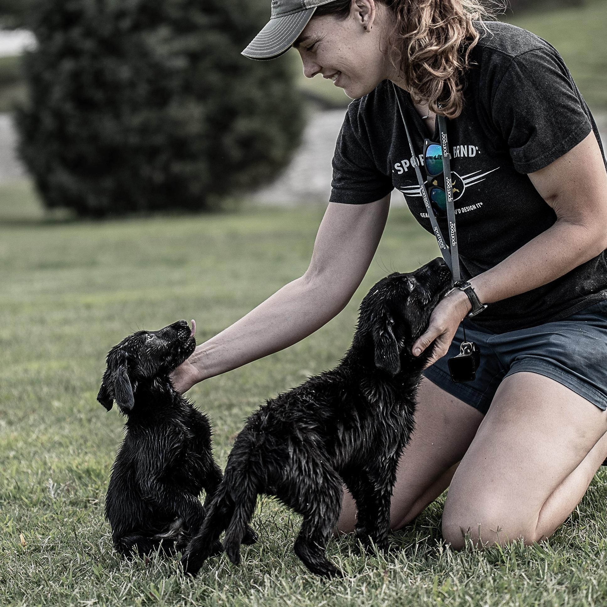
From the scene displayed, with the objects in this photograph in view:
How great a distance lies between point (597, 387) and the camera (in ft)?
11.2

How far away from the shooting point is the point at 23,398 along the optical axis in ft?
20.1

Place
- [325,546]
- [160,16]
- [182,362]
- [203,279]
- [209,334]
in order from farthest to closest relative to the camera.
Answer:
[160,16] → [203,279] → [209,334] → [182,362] → [325,546]

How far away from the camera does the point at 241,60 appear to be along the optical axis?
82.2ft

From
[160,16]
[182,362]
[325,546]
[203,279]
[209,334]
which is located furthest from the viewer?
[160,16]

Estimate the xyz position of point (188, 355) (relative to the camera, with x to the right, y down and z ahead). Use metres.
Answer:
(-0.53, 0.24, 3.64)

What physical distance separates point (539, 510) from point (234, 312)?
6167 millimetres

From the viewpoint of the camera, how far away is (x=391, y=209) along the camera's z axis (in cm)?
2131

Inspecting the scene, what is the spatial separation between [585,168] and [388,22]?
1.00 meters

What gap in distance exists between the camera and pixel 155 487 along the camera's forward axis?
3.36 meters

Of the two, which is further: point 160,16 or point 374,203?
point 160,16

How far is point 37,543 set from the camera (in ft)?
11.9

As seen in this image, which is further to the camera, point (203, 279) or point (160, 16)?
point (160, 16)

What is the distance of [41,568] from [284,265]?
983 centimetres

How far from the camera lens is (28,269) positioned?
45.7 ft

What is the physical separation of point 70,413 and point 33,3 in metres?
21.9

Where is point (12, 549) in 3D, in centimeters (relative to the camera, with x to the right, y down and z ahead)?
(-130, 110, 357)

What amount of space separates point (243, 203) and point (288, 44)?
84.0ft

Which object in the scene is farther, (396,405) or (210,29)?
(210,29)

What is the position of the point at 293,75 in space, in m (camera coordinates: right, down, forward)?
(-0.33, -7.69, 26.86)

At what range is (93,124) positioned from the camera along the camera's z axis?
79.8ft

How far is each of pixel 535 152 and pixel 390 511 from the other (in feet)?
5.31

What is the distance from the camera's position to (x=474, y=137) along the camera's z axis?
3.41 metres
